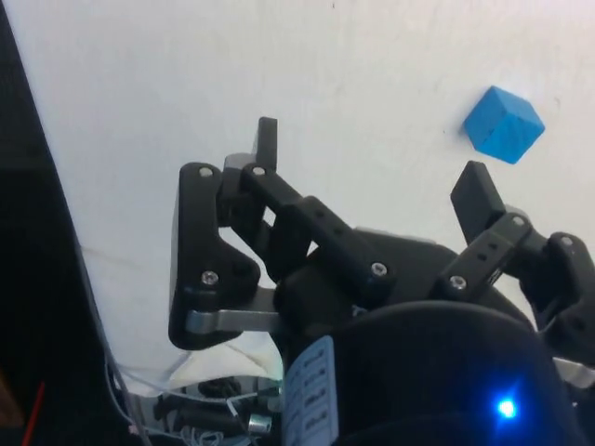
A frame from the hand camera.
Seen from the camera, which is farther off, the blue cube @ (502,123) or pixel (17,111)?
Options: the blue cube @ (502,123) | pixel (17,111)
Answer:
pixel (17,111)
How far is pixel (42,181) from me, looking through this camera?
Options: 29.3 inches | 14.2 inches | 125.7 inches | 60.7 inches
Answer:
60.7 inches
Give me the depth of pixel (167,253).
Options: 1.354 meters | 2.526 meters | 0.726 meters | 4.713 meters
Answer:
0.726 meters
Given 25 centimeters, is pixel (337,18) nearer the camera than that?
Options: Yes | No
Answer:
No
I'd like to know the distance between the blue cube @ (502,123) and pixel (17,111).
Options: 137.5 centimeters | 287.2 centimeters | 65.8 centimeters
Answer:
137.5 centimeters
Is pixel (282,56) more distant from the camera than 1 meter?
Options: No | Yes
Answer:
No
